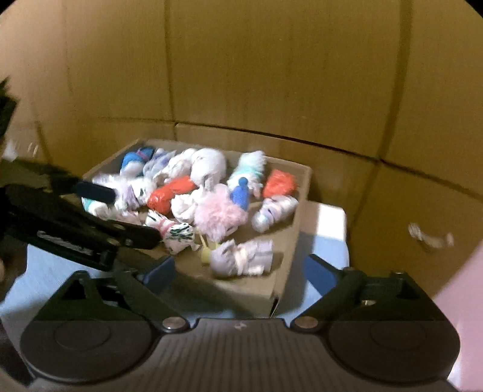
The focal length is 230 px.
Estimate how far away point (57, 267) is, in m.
0.213
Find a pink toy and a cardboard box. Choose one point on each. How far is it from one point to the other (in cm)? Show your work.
Pink toy: at (217, 216), depth ~ 23.3 cm
Cardboard box: at (257, 294), depth ~ 16.4 cm
Offset in the image plane ~ 6.7 cm
Depth offset = 23.3 - 16.4 = 6.9 cm
Straight-line distance = sqrt(offset in the image plane**2 + depth offset**2) = sqrt(6.7**2 + 6.9**2) = 9.6 cm
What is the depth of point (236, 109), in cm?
31.1
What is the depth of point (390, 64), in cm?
19.0
